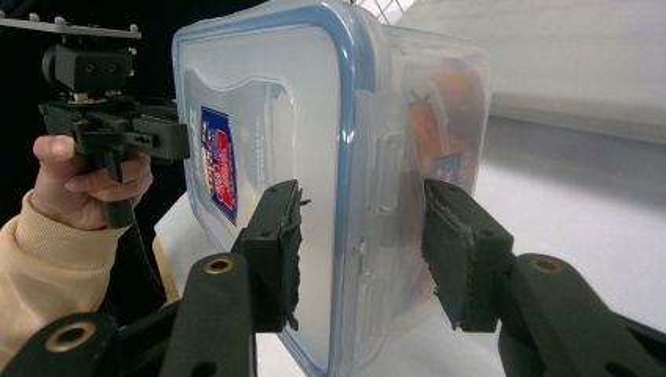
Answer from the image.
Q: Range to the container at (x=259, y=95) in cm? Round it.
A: 15
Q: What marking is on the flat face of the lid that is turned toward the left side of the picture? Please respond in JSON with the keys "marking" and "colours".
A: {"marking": "printed label", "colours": ["blue", "red", "white"]}
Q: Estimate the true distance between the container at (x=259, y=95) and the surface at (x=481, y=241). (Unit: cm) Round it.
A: 12
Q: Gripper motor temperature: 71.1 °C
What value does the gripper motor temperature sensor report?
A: 71.1 °C
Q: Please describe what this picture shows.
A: A clear plastic container with a blue-edged lid stands on its side between two black gripper jaws, while a hand in a cream sleeve holds another black device at the left.
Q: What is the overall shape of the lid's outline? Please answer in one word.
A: Rectangular
